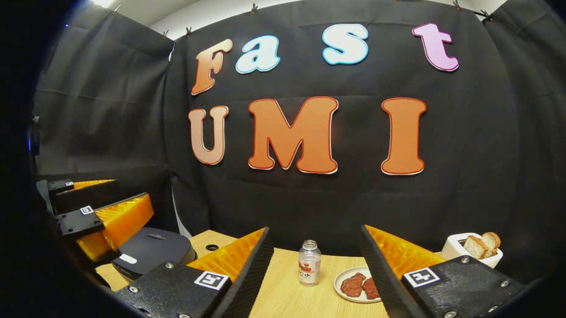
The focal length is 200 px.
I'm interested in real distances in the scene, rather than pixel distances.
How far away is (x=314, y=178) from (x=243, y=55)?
2.287 ft

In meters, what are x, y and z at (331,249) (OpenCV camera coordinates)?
(0.178, 0.420, 0.694)

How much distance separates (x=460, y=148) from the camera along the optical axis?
479 millimetres

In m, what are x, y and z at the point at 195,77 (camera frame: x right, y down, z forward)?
(-0.492, -0.478, 0.898)

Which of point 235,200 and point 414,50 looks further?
point 235,200

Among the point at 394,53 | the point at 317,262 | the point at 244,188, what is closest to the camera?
the point at 317,262

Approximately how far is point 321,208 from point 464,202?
56.8cm

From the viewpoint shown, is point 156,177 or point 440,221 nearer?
point 440,221

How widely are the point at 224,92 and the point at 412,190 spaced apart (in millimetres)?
901

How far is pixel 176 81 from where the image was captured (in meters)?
0.905

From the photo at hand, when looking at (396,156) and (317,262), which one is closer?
(317,262)

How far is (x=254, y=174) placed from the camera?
0.795m

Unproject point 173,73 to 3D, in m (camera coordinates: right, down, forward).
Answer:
(-0.667, -0.537, 0.912)

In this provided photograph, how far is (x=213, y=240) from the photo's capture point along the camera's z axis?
77.7cm

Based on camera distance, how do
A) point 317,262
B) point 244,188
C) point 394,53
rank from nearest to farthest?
1. point 317,262
2. point 394,53
3. point 244,188

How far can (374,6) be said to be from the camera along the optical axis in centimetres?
52.9

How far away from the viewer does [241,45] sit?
78.0cm

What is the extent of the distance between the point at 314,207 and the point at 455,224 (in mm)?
579

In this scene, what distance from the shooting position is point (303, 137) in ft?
2.289

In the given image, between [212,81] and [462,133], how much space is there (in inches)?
44.02

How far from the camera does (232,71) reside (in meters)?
0.805

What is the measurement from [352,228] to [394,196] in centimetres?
20.5

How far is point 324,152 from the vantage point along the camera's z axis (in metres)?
0.674
